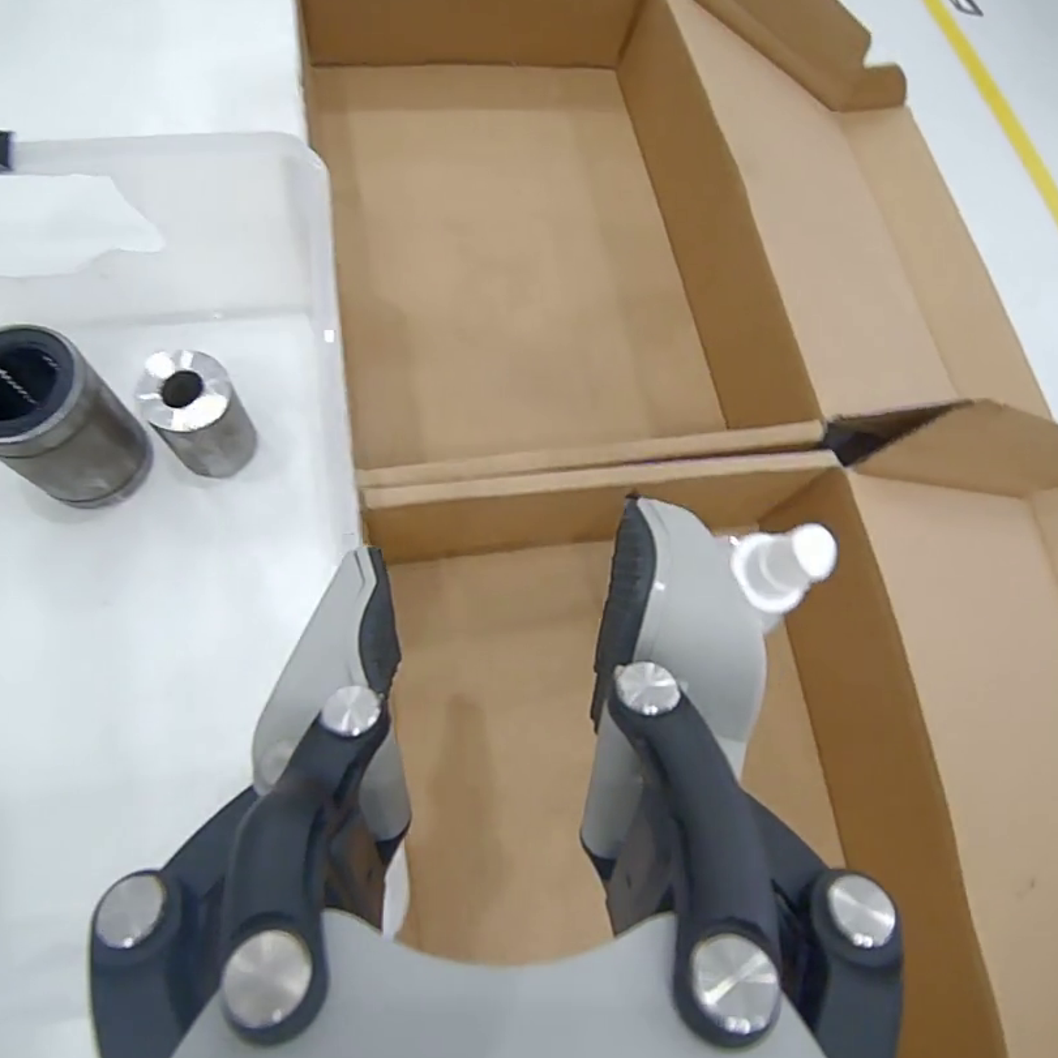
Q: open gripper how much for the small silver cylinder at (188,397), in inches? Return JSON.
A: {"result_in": 1.4}
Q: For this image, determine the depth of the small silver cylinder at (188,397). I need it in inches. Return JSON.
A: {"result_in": 10.6}
